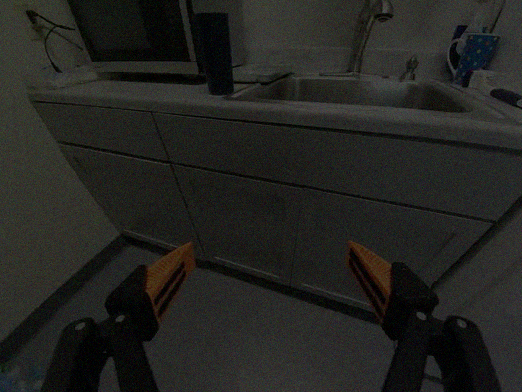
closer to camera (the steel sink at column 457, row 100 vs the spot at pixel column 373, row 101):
steel sink at column 457, row 100
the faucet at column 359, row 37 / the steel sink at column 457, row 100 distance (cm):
38.9
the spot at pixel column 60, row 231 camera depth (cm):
90.0
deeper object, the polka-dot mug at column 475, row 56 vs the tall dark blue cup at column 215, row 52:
polka-dot mug
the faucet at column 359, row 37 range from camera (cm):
66.2
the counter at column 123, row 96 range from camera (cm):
56.6
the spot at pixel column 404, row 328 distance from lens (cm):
10.1
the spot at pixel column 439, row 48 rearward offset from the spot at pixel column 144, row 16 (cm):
13.2
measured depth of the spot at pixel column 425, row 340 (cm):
9.3
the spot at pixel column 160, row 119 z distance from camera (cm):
55.6
